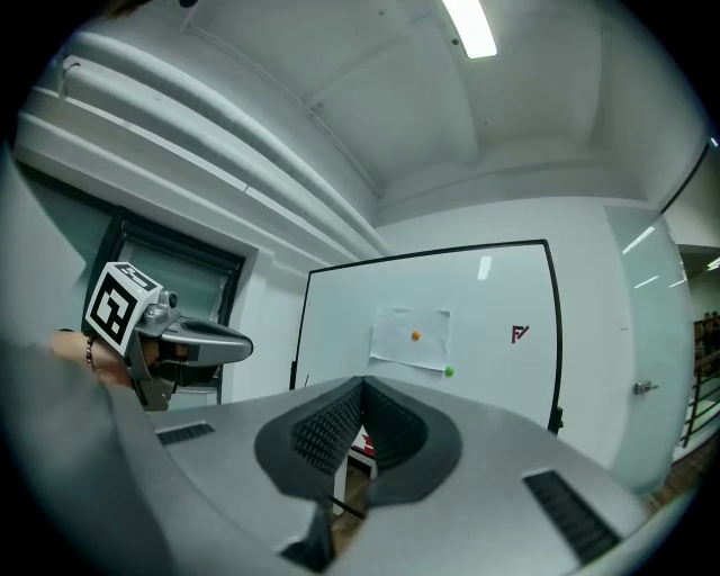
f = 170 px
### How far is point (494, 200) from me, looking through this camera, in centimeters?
Around 133.2 cm.

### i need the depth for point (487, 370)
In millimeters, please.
Around 451 mm.

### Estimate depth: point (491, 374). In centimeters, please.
Around 44.2 cm.

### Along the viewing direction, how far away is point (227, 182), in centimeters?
Around 68.5 cm.

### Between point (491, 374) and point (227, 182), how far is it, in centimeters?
Around 144.7 cm.

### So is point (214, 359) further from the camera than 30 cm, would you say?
No.

